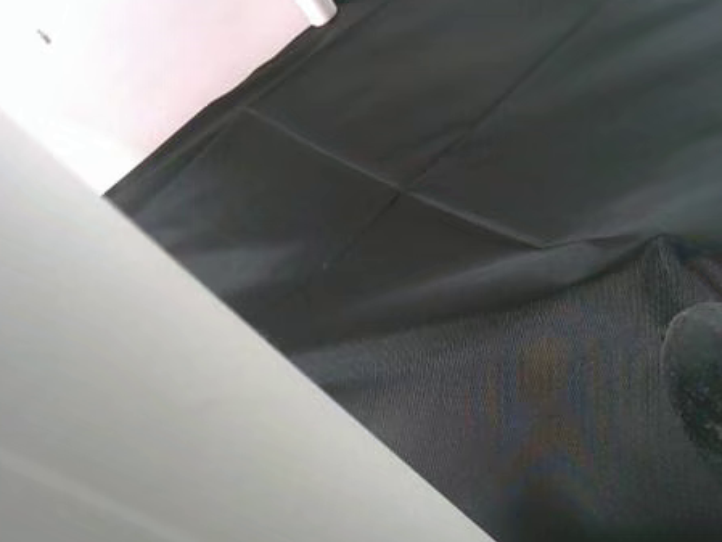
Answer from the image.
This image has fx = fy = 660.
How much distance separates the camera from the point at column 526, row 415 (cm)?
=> It's 22.0 cm away.
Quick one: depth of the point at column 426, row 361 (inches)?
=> 10.3 in.
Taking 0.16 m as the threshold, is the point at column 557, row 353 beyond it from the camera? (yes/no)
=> yes
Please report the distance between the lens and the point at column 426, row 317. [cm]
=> Its depth is about 28.2 cm.
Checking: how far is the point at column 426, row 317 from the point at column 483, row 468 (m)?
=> Looks like 0.081 m.
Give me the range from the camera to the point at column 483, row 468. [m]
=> Around 0.217 m.
